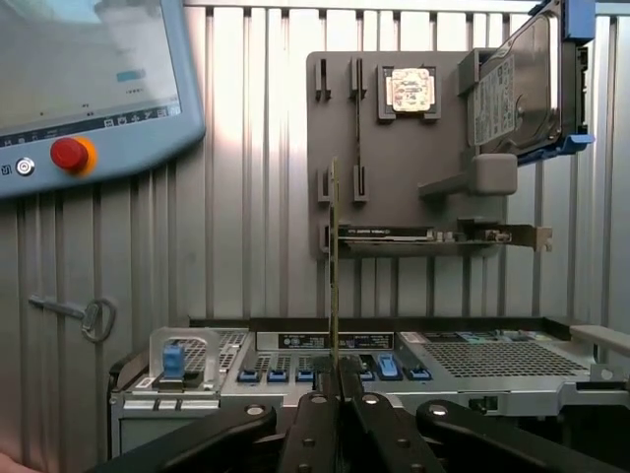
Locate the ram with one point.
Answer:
(334,265)

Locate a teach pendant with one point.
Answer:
(90, 80)

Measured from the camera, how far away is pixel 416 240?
338 mm

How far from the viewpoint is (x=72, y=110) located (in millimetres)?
371

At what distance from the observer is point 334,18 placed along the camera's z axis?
0.41 meters

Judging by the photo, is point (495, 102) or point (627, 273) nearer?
point (495, 102)

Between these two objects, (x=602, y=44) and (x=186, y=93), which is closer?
(x=186, y=93)

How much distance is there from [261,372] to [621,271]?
0.41 m

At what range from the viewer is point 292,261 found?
0.41 m

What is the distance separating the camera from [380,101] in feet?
1.30

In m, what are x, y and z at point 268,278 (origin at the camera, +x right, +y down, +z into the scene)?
(-0.048, 0.039, 0.413)

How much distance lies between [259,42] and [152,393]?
35.1 cm

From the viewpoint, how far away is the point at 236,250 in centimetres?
41.1

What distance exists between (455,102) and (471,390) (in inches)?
11.55

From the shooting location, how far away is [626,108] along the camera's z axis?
0.42 meters

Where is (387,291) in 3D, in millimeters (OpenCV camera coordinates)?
(79, 54, 420)

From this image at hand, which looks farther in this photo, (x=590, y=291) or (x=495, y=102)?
(x=590, y=291)

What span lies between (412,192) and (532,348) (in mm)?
186

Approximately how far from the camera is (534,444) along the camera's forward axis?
8.4 cm
